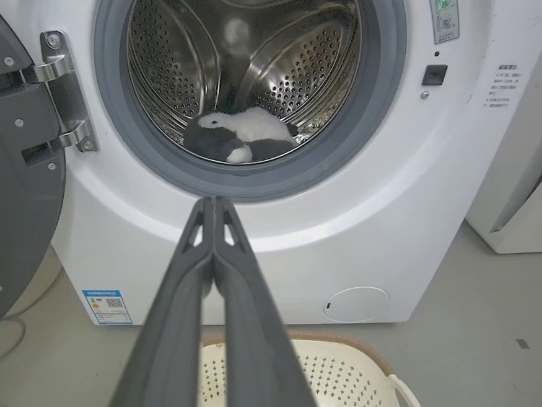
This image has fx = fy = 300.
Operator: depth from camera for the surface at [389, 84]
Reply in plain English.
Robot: The camera is separated from the surface at [389, 84] by 35.7 centimetres.
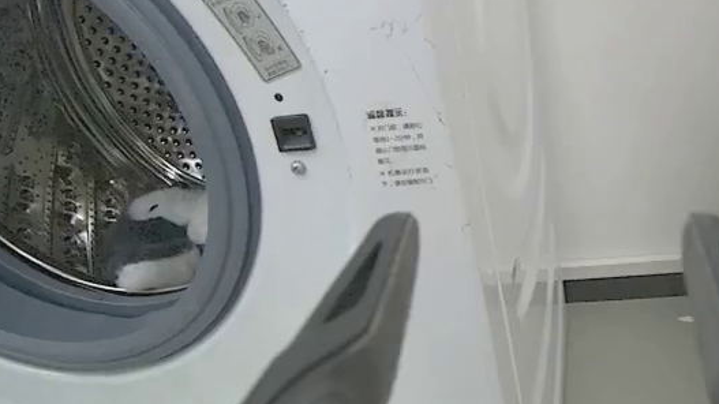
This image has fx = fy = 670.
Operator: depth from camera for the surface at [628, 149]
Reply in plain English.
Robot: The camera is separated from the surface at [628, 149] by 85.4 centimetres.
